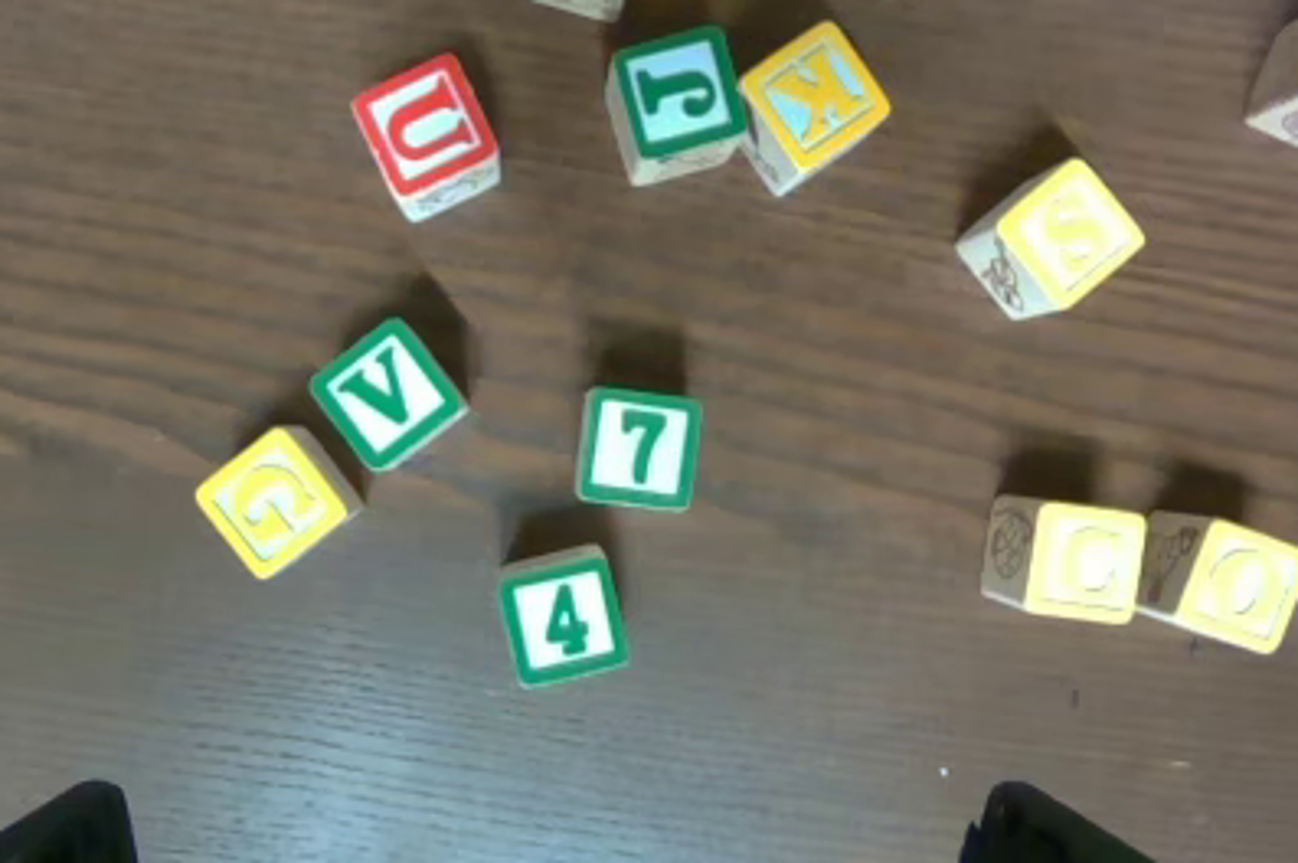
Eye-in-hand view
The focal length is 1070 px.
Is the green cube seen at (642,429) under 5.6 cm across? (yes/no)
yes
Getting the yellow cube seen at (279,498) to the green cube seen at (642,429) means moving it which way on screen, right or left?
right
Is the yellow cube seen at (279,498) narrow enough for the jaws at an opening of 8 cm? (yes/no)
yes
